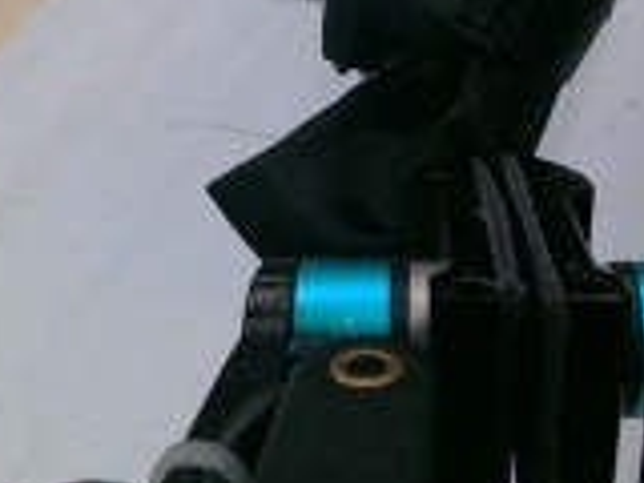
Question: Which object has the greater depth, the bunched black fabric at [501, 90] or point [78, 392]?
Answer: point [78, 392]

Question: Is point [183, 78] out past 80 cm from the camera? Yes or no?
Answer: no

Question: Does the gap between the lens and point [82, 372] exceed 60 cm? Yes or no?
Answer: no

